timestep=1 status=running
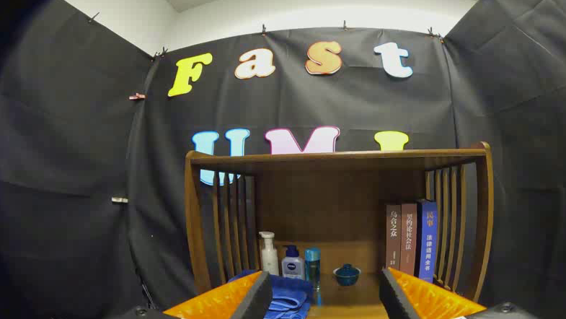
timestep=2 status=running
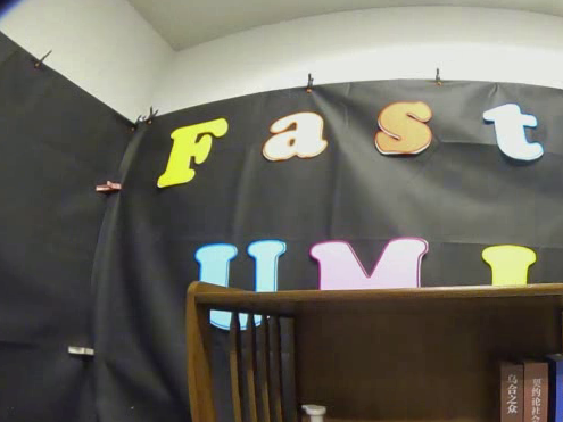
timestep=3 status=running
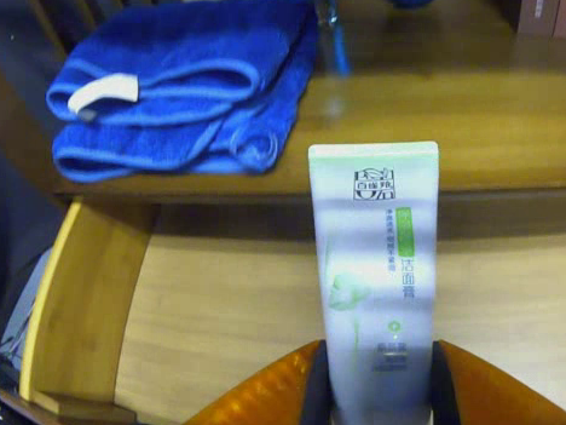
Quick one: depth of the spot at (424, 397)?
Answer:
about 12.0 centimetres
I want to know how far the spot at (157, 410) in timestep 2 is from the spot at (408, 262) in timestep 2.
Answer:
about 102.2 centimetres
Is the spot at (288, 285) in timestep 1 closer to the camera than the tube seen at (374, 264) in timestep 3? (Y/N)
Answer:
N
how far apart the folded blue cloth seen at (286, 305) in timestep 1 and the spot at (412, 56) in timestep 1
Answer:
about 157.3 centimetres
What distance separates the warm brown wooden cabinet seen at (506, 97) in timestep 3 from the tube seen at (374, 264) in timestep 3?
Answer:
about 19.2 centimetres
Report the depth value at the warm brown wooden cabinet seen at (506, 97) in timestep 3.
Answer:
about 22.7 centimetres
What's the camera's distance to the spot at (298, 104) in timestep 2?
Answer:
about 158.0 centimetres
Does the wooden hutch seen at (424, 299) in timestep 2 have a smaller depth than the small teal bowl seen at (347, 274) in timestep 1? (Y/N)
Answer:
Y
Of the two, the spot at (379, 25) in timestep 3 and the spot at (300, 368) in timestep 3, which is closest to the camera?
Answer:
the spot at (300, 368) in timestep 3
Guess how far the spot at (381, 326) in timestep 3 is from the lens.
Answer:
about 12.4 centimetres
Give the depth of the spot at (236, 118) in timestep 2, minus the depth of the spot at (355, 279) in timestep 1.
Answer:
108.0 centimetres
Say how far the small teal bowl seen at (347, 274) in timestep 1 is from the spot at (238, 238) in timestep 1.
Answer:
about 30.7 centimetres
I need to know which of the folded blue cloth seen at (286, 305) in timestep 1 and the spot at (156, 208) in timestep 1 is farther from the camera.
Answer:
the spot at (156, 208) in timestep 1
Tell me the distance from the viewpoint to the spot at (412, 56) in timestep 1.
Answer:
about 119.7 centimetres
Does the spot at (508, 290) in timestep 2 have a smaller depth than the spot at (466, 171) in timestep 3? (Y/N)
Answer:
N
